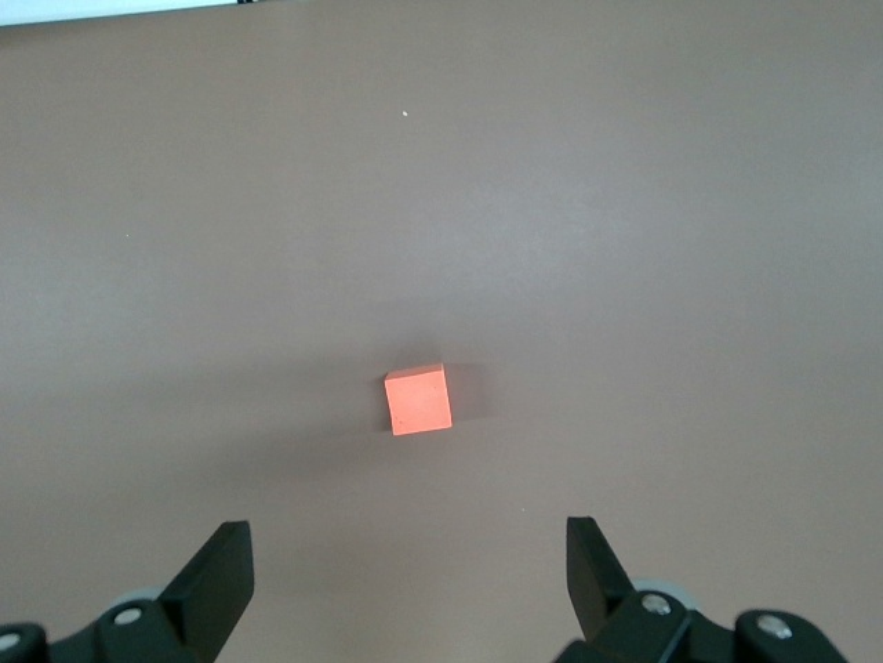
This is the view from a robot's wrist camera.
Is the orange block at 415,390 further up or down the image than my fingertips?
up

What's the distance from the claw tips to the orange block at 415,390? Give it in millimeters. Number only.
390

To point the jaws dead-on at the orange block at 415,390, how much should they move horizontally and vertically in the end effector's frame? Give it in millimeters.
16 left, then 44 down

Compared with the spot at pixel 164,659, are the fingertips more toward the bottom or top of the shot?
top

